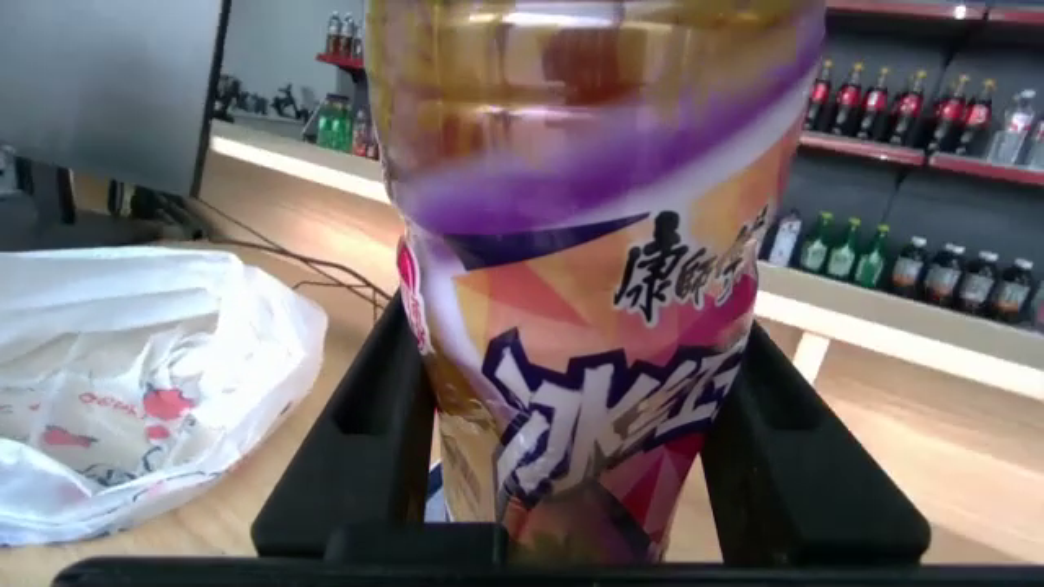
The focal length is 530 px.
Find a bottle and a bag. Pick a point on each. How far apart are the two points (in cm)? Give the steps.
Bottle: pixel (981, 108), depth ≈ 155.9 cm
Bag: pixel (160, 341), depth ≈ 49.0 cm
Difference in the image plane ≈ 178.2 cm
Depth difference = 155.9 − 49.0 = 106.9 cm
Total distance = √(difference in the image plane² + depth difference²) = √(178.2² + 106.9²) = 207.8 cm
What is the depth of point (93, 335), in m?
0.489
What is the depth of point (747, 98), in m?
0.059
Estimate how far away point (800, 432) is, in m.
0.079
